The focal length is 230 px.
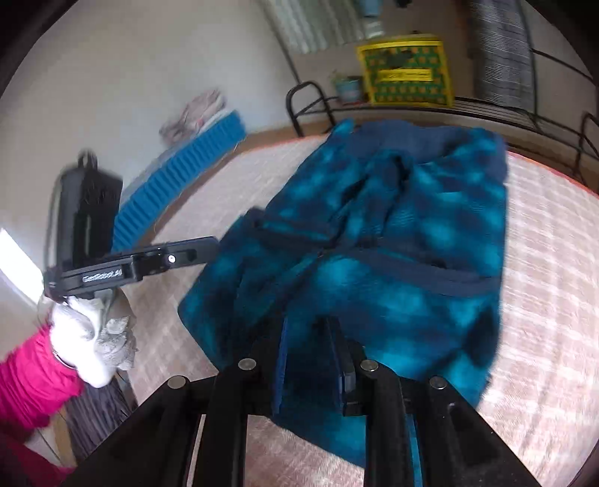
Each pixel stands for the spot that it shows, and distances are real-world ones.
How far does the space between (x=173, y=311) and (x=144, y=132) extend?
2.535 meters

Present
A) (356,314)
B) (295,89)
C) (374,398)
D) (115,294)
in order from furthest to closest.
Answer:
(295,89), (115,294), (356,314), (374,398)

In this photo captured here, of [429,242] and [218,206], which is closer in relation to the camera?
[429,242]

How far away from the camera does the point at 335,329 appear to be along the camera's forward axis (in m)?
0.105

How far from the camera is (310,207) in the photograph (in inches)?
11.12

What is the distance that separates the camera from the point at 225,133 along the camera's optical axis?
175.2cm

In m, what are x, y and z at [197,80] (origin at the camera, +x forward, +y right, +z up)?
(1.527, -0.980, 1.699)

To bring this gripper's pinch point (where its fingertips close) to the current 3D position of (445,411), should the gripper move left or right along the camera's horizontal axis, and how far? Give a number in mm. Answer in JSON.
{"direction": "right", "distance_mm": 44}

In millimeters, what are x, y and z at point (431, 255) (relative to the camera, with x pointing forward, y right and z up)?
(176, 113, 3)

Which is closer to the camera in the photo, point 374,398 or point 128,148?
point 374,398

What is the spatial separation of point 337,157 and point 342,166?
25 mm

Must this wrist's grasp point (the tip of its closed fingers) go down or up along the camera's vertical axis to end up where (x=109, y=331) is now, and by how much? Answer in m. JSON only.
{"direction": "down", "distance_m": 0.041}

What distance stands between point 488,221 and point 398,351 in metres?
0.166

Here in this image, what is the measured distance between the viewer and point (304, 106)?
141.1 cm

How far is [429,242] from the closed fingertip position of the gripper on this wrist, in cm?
13.9

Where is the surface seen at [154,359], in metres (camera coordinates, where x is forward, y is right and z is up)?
(0.259, -0.212, -0.145)

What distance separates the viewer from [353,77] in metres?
0.779

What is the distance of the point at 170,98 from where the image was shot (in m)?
1.760

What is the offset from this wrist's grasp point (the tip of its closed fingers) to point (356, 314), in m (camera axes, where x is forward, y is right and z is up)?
(0.014, 0.036, 0.001)

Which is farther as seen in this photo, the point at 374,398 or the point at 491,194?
the point at 491,194

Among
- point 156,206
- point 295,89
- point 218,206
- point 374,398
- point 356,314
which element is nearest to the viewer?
point 374,398

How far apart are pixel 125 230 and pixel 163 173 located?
0.534m

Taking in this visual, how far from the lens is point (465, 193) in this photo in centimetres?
19.7

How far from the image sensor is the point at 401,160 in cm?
23.5

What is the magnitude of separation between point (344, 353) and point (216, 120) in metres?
2.186

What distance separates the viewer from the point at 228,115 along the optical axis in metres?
1.702

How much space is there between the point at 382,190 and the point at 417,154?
13.1cm
